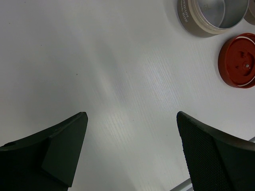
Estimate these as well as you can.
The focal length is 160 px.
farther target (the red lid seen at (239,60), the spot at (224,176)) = red lid seen at (239,60)
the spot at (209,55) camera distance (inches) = 12.8
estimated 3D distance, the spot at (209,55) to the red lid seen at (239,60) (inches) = 3.0
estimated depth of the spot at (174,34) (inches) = 11.8
